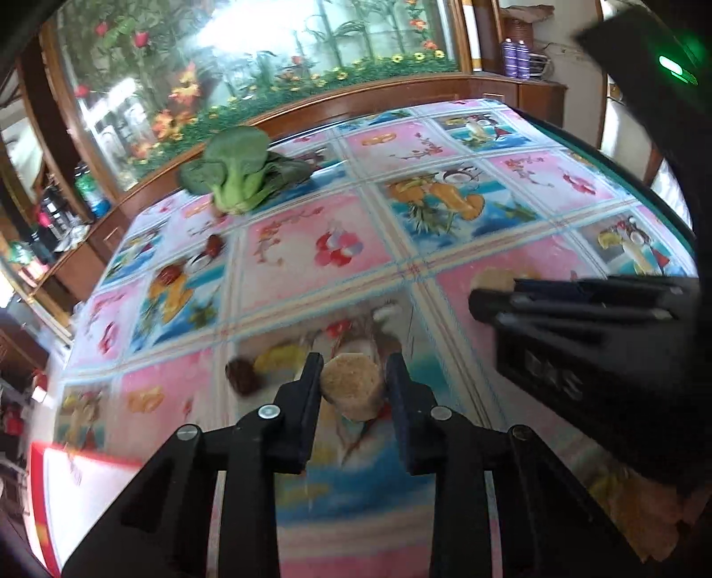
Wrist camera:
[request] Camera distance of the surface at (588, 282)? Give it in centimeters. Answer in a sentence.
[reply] The camera sees the surface at (588, 282) at a depth of 10.1 centimeters.
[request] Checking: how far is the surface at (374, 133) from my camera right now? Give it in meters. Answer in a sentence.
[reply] The distance from the camera to the surface at (374, 133) is 0.361 meters.
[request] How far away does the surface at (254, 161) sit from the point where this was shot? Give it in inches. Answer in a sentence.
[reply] The distance between the lens and the surface at (254, 161) is 10.4 inches.
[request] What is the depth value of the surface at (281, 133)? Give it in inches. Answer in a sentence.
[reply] From the viewpoint of this photo, the surface at (281, 133) is 37.3 inches away.
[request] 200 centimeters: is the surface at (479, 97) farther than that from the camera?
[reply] no
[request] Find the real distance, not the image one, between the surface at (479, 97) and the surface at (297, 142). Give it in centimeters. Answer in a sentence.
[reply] The direct distance between the surface at (479, 97) and the surface at (297, 142) works out to 112.7 centimeters.
